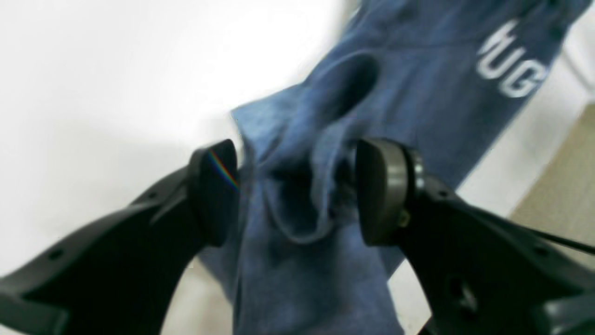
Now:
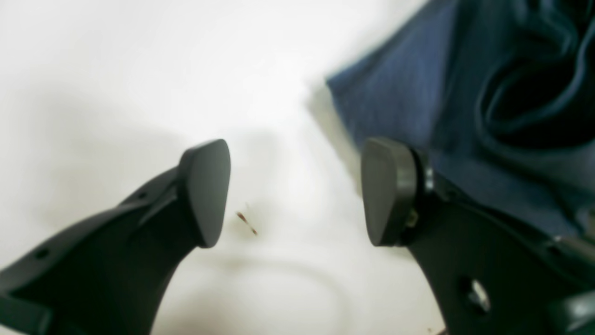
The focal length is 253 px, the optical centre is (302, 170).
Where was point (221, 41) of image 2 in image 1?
[111, 198]
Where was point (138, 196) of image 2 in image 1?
on the gripper
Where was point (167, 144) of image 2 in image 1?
hidden
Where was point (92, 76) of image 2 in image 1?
[21, 237]
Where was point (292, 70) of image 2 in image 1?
hidden
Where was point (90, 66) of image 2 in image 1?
[19, 230]
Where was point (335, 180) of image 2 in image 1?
[221, 295]
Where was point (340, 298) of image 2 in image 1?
out of view
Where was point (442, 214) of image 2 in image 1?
on the gripper
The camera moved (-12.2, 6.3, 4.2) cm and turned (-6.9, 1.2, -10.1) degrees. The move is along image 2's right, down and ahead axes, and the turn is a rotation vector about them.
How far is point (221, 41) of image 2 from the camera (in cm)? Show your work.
In image 1: (111, 198)
Lens distortion: small
With the camera's turn undone = (111, 198) rotated by (6.9, -1.2, 10.1) degrees = (103, 133)
Shift in x = 103 − 221 = -118 px
Pixels from centre = 103 − 302 = -199 px
Depth = (focal length × move right − pixels from centre × move ahead) / shift = (253 × (-12.2) − (-199) × 4.2) / (-118) = (-3086.6 − (-835.8)) / (-118) = -2250.8 / (-118) = 19.1 cm
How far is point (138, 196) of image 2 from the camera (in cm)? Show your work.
In image 1: it moves with the camera, so can't triangulate
Depth ≈ 7.7 cm
